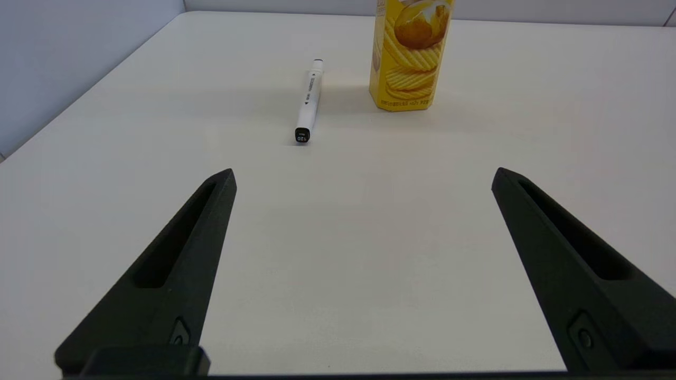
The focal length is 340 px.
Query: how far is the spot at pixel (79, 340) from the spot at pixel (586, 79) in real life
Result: 52.6 cm
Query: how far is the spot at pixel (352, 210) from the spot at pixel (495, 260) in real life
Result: 9.9 cm
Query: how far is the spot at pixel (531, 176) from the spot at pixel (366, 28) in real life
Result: 37.1 cm
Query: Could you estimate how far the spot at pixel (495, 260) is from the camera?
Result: 21.4 cm
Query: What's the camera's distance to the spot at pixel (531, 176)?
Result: 27.8 cm
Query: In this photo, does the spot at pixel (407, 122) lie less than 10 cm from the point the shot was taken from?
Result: nope
